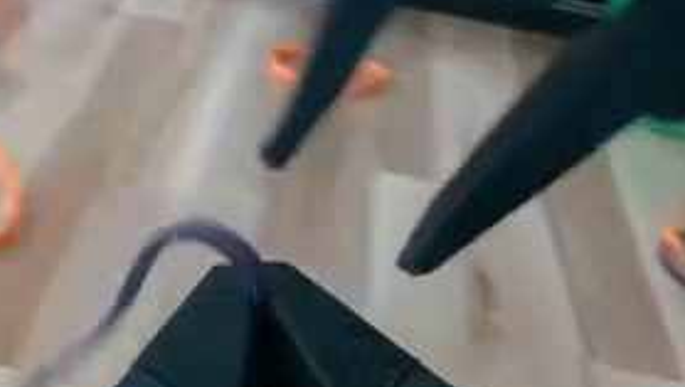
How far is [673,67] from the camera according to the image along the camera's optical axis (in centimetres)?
14.4

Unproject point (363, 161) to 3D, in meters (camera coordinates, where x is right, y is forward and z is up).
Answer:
(0.009, 0.436, 0.017)

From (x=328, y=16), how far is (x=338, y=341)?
74 millimetres

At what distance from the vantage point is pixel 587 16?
59.5 centimetres

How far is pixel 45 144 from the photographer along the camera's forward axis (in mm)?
388

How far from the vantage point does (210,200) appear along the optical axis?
0.385 meters

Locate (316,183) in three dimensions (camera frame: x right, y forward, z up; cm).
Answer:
(-1.5, 41.4, 0.5)

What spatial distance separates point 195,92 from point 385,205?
129 mm

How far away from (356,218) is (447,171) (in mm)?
71

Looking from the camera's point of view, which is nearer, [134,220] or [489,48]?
[134,220]

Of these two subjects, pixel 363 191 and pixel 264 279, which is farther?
pixel 363 191

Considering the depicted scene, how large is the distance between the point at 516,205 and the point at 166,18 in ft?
1.353

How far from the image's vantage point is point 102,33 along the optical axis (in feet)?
1.581

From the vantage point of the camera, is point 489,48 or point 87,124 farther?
point 489,48

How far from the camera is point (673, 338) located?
38.5 cm

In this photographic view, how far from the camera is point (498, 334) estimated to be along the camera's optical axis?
0.362 m

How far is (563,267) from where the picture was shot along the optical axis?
0.405 m

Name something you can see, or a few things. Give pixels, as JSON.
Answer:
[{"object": "thin rubber band", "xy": [131, 289]}]
